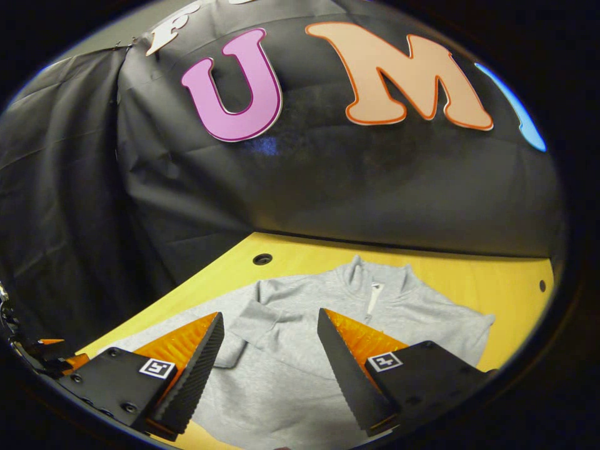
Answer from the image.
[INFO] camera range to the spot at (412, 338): 9.6 inches
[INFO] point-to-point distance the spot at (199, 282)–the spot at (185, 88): 25.3 inches
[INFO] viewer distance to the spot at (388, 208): 17.2 inches
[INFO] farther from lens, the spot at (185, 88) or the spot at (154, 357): the spot at (185, 88)
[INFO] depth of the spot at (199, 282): 19.0 inches
